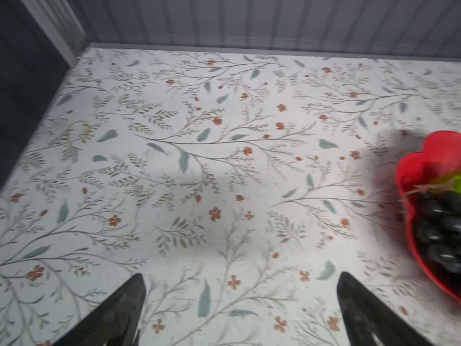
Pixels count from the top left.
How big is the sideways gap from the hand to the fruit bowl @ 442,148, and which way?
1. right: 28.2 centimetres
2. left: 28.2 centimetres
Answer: 1.
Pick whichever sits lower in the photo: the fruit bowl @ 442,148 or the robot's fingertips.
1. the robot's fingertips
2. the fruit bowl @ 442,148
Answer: 1.
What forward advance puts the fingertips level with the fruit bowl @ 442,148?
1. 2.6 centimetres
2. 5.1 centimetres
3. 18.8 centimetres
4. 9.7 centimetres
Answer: 3.
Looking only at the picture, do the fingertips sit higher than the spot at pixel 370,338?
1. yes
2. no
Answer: 1.
